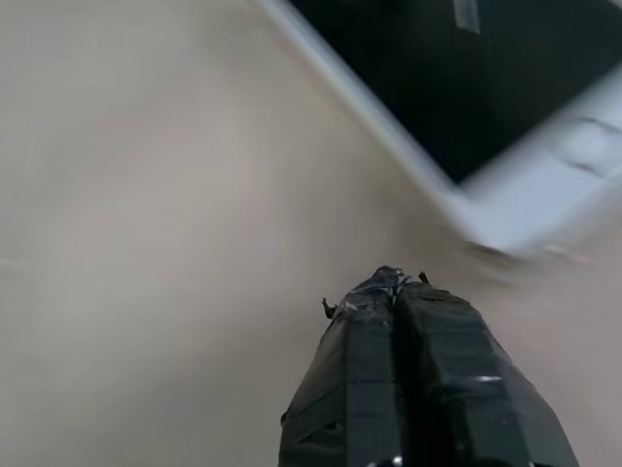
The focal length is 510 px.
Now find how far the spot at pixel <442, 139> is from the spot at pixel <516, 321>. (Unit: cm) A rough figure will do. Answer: 4 cm
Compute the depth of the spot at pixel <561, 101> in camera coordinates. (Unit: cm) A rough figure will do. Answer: 11 cm
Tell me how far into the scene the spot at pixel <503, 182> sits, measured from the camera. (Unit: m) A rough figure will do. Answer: 0.11 m
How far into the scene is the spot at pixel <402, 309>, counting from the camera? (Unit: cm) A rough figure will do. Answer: 8 cm
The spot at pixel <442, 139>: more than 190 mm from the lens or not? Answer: No
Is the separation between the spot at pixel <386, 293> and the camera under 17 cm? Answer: Yes
